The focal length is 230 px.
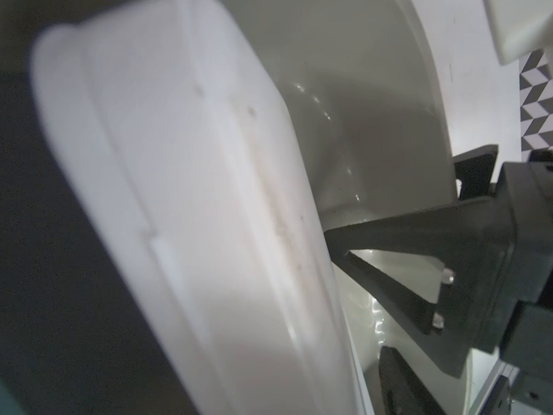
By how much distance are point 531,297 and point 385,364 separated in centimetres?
4.8

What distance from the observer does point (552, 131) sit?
349mm

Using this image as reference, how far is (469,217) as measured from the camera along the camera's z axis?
72 mm

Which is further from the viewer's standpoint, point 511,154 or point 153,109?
point 511,154

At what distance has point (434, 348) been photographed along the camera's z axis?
0.085 m

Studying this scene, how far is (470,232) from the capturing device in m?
0.067

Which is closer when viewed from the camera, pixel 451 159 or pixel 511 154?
pixel 451 159

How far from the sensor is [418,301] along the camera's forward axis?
9.7cm

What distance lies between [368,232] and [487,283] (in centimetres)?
4.4

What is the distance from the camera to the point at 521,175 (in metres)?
0.080

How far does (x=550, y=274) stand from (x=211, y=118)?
10.1cm

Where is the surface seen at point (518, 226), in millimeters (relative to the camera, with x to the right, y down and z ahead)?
(70, 5, 60)

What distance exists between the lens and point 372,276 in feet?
0.359

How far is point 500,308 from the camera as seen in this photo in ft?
0.216

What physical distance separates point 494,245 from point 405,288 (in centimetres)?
4.9

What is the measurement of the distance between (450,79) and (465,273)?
0.276 m

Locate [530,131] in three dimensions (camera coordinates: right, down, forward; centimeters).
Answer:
(45.6, -12.9, 37.5)

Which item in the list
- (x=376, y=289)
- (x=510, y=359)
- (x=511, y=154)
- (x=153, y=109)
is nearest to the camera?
(x=153, y=109)

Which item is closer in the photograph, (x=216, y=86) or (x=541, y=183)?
(x=216, y=86)

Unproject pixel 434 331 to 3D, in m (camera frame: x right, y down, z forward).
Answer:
(0.063, 0.046, 0.085)

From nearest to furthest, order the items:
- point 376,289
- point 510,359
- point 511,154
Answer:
1. point 510,359
2. point 376,289
3. point 511,154

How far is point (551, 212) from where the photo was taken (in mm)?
63
